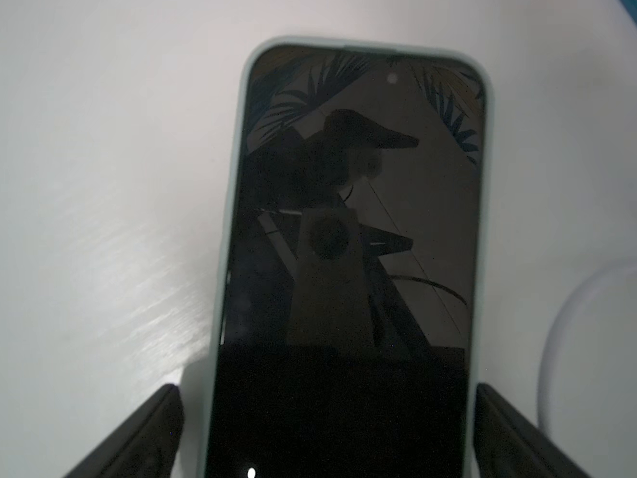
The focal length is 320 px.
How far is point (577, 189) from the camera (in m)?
0.104
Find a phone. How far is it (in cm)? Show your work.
Pixel: (339, 405)
Endpoints: (220, 272), (476, 289)
Size in pixels = sqrt((476 - 220)^2 + (289 - 272)^2) = 257 px
Actual size: about 7.4 cm
Depth = focal length * actual size / size in pixels = 320 * 7.4 / 257 = 9.2 cm
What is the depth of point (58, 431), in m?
0.098
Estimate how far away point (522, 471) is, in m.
0.071
